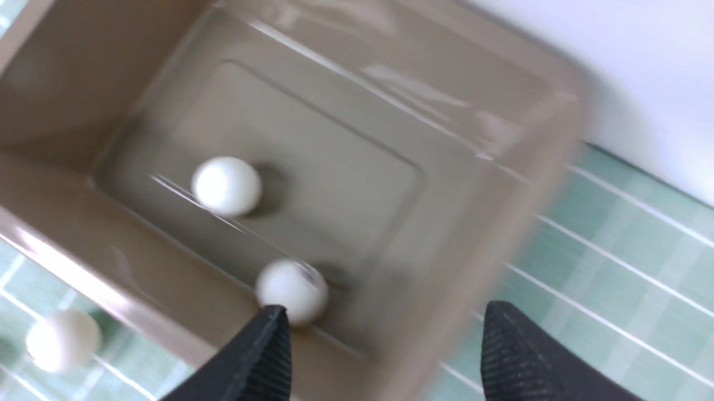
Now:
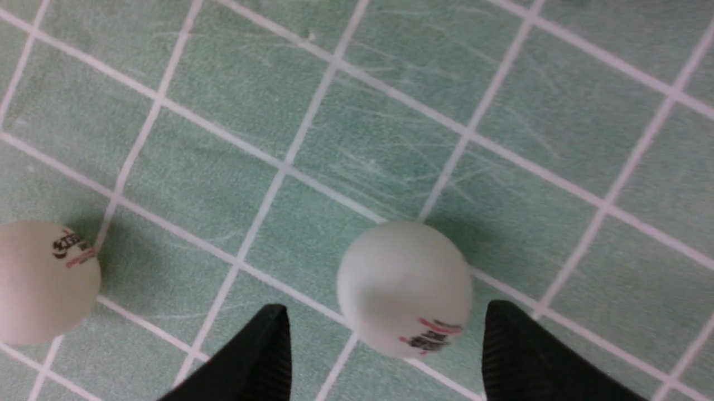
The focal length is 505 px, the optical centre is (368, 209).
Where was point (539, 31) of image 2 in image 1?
out of view
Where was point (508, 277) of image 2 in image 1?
out of view
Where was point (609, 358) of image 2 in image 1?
out of view
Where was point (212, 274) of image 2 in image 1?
out of view
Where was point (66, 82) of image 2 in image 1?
out of view
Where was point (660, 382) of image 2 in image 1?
out of view
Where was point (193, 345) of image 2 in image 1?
out of view
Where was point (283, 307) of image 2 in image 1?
on the gripper
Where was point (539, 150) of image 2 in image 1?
out of view
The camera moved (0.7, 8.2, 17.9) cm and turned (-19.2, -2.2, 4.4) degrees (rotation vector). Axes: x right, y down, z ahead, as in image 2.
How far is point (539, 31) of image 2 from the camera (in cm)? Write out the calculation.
In image 1: out of view, so can't triangulate
Depth by eye ≈ 15.9 cm
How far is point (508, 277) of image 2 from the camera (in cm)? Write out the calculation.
In image 1: out of view, so can't triangulate
Depth by eye ≈ 17.0 cm
